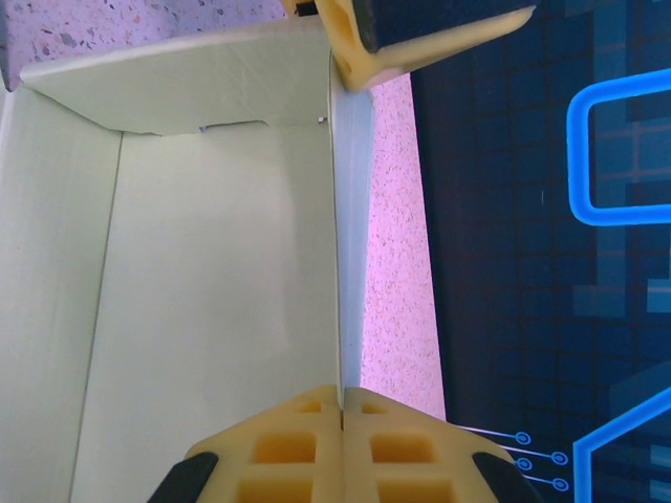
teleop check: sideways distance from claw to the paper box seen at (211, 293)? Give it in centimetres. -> Left: 4.6 centimeters
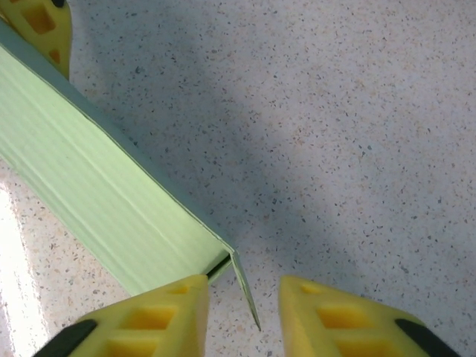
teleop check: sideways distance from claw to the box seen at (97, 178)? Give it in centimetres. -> Left: 5.8 centimeters
